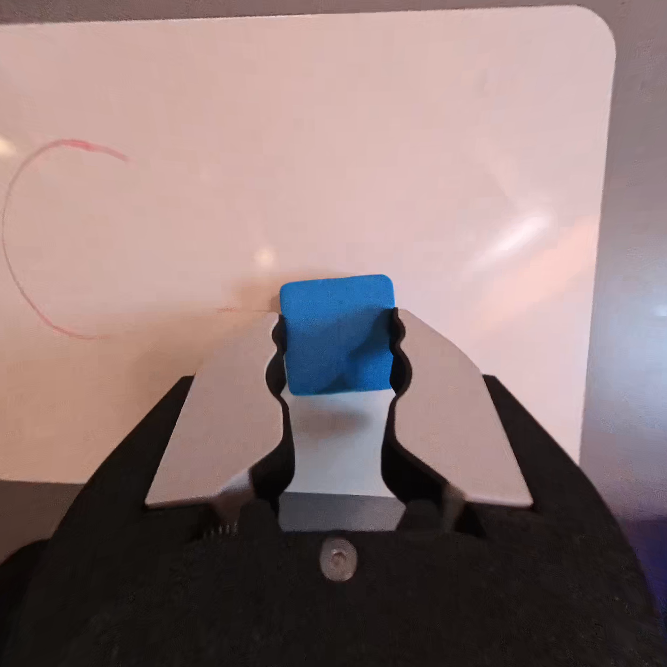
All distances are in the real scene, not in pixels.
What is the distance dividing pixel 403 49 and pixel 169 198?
0.131 metres

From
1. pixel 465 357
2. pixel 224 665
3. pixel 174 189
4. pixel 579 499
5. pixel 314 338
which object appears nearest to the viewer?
pixel 224 665

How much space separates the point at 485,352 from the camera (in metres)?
0.154

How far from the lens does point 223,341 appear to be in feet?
0.539

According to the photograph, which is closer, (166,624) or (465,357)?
(166,624)

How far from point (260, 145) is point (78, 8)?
110 millimetres

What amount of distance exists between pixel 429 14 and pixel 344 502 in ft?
0.780

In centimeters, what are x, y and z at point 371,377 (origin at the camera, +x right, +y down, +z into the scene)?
(1.7, 1.9, 13.7)

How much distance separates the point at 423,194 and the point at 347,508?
162mm

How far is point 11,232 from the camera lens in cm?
16.9

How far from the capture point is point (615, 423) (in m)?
0.152

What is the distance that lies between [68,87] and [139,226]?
75mm

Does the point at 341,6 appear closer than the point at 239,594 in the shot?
No

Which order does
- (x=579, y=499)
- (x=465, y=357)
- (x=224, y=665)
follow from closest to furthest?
1. (x=224, y=665)
2. (x=579, y=499)
3. (x=465, y=357)

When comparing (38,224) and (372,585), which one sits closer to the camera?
(372,585)

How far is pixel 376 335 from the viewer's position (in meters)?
0.136

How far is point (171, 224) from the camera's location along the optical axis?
0.530ft

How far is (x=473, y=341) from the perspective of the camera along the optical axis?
15.4 centimetres

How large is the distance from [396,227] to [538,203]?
6.6 centimetres

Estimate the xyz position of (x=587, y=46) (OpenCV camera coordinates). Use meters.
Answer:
(0.114, -0.128, 0.141)

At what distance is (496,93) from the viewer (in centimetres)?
14.6

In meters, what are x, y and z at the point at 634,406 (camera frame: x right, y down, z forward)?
(0.146, 0.036, 0.151)

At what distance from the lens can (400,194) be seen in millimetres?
152
